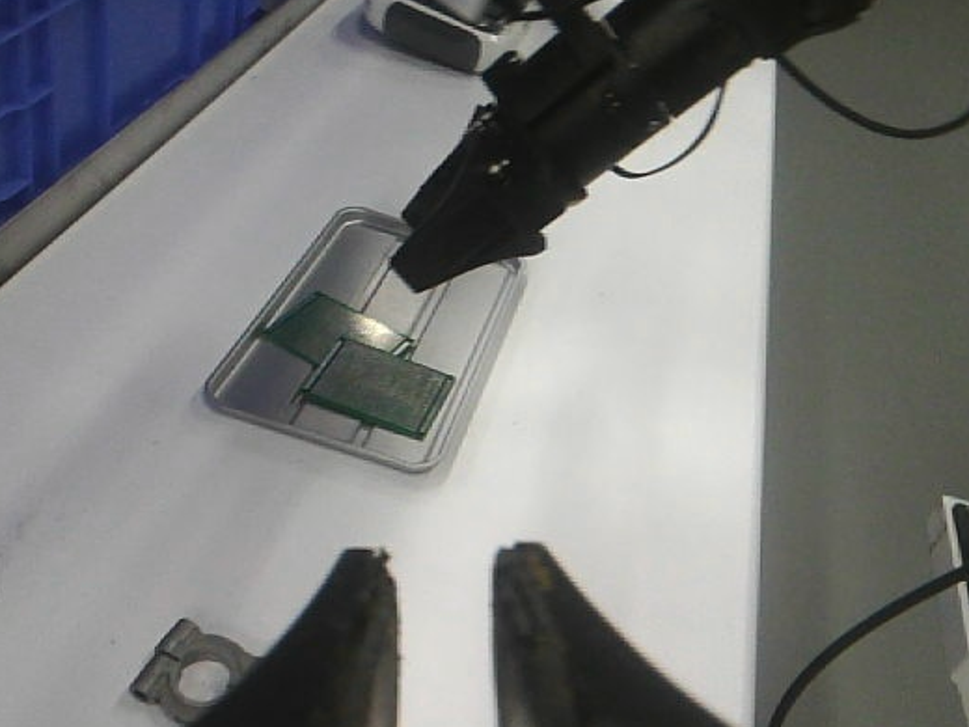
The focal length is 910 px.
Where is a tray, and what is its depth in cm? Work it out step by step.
Location: (457, 325)
Endpoints: (269, 302), (484, 376)
Size in the image = √((484 − 269)² + (376 − 302)²) = 227 px
Actual size ≈ 15.0 cm
Distance = focal length × actual size ÷ size in the image = 910 × 15.0 ÷ 227 = 60.1 cm
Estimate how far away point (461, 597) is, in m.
0.461
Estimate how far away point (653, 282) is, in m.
0.688
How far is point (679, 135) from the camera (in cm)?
87.1
